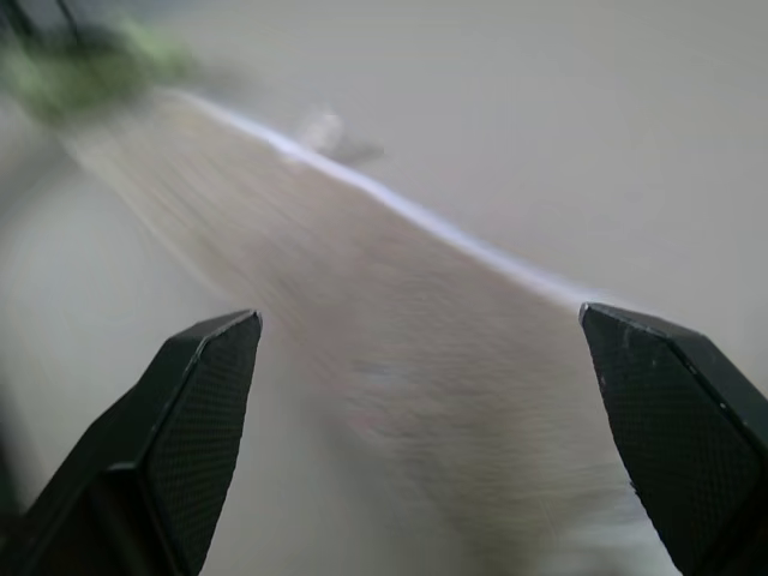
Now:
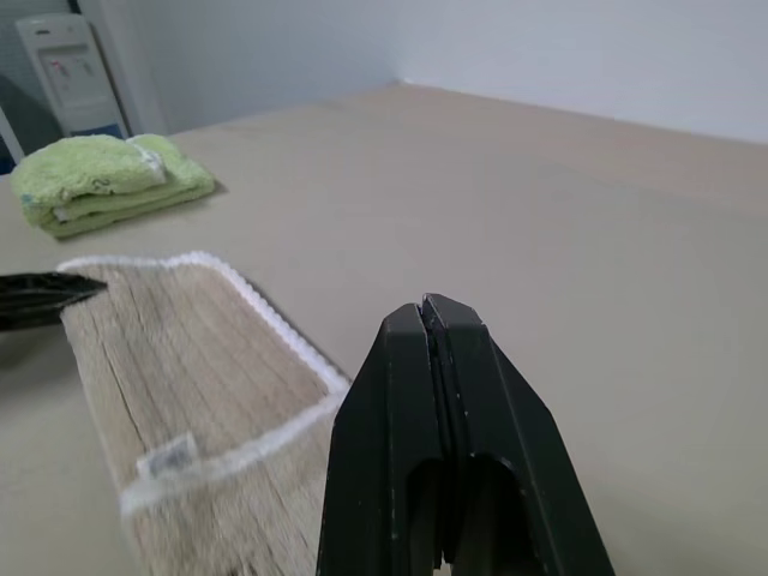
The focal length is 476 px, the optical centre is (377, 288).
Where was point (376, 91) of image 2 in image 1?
out of view
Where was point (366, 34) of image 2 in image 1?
out of view
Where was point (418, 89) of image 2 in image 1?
out of view
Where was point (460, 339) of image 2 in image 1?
on the gripper
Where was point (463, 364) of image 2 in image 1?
on the gripper
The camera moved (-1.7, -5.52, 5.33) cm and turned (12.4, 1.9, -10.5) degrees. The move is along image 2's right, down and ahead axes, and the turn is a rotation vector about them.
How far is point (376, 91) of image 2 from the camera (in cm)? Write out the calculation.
Same point in image 1: out of view, so can't triangulate
Depth by eye ~ 88.6 cm
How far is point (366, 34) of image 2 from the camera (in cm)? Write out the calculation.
Same point in image 1: out of view, so can't triangulate
Depth by eye ~ 87.8 cm
